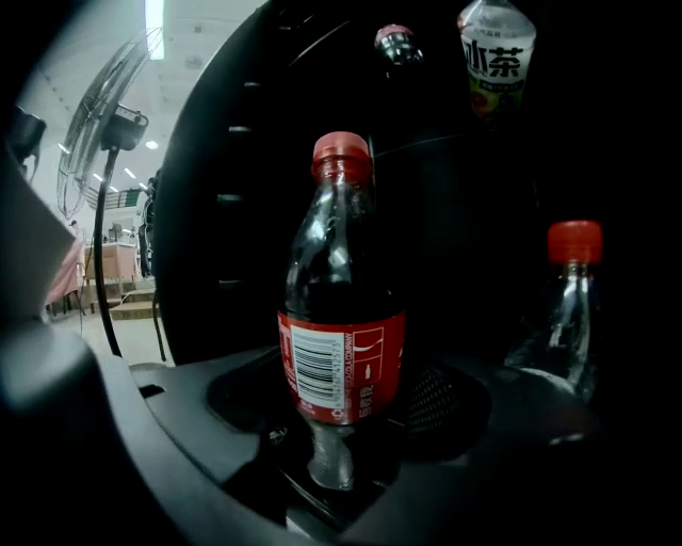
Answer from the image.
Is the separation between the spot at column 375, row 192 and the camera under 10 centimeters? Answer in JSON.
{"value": false}
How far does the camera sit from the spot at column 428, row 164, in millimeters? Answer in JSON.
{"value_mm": 228}
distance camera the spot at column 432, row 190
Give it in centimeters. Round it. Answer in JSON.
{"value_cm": 23}
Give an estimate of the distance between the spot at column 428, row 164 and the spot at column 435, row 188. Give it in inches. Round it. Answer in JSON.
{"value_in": 2}
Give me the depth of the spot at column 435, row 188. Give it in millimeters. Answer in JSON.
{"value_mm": 228}
